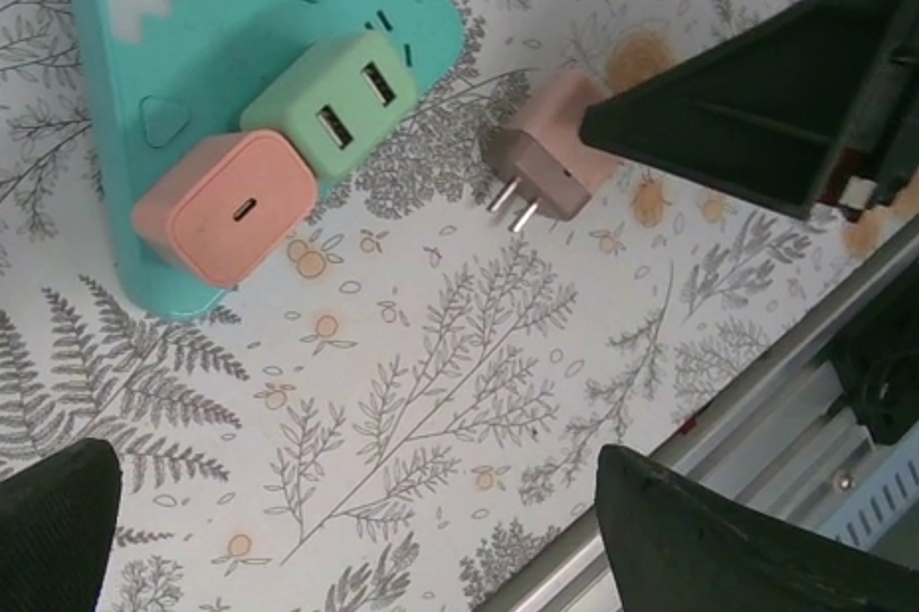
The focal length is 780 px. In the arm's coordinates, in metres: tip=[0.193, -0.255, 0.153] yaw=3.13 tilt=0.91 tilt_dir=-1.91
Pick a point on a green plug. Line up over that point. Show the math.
Green plug: at (337, 105)
Spot straight below the gripper: (207, 404)
Error right in the image ≈ 0.020 m
Error up in the image ≈ 0.086 m
Image right, in the arm's axes = (cos(yaw), sin(yaw)) = (cos(3.13), sin(3.13)) = (-1.000, 0.012)
Image up, in the arm's axes = (-sin(yaw), cos(yaw)) = (-0.012, -1.000)
Move = error right × image right + error up × image up = 0.020 × (-1.000, 0.012) + 0.086 × (-0.012, -1.000) = (-0.021, -0.086) m
Goal = tip + move = (0.193, -0.255) + (-0.021, -0.086) = (0.172, -0.341) m
Length of the move = √((-0.021)² + (-0.086)²) = 0.089 m
Lined up before the move (within 0.02 m)? 0.089 ≥ 0.02, so no
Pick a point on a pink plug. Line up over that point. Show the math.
Pink plug: at (226, 212)
Spot straight below the gripper: (207, 404)
Error right in the image ≈ -0.010 m, ignoring height (the point only appears right of the landing spot because of the viewpoint)
Error up in the image ≈ 0.057 m
Image right, in the arm's axes = (cos(yaw), sin(yaw)) = (cos(3.13), sin(3.13)) = (-1.000, 0.012)
Image up, in the arm's axes = (-sin(yaw), cos(yaw)) = (-0.012, -1.000)
Move = error right × image right + error up × image up = -0.010 × (-1.000, 0.012) + 0.057 × (-0.012, -1.000) = (0.009, -0.057) m
Goal = tip + move = (0.193, -0.255) + (0.009, -0.057) = (0.202, -0.312) m
Length of the move = √(0.009² + (-0.057)²) = 0.058 m
Lined up before the move (within 0.02 m)? 0.058 ≥ 0.02, so no
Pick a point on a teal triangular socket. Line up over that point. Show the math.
Teal triangular socket: at (117, 2)
Spot straight below the gripper: (207, 404)
Error right in the image ≈ -0.035 m
Error up in the image ≈ 0.119 m
Image right, in the arm's axes = (cos(yaw), sin(yaw)) = (cos(3.13), sin(3.13)) = (-1.000, 0.012)
Image up, in the arm's axes = (-sin(yaw), cos(yaw)) = (-0.012, -1.000)
Move = error right × image right + error up × image up = -0.035 × (-1.000, 0.012) + 0.119 × (-0.012, -1.000) = (0.034, -0.119) m
Goal = tip + move = (0.193, -0.255) + (0.034, -0.119) = (0.227, -0.374) m
Length of the move = √(0.034² + (-0.119)²) = 0.124 m
Lined up before the move (within 0.02 m)? 0.124 ≥ 0.02, so no
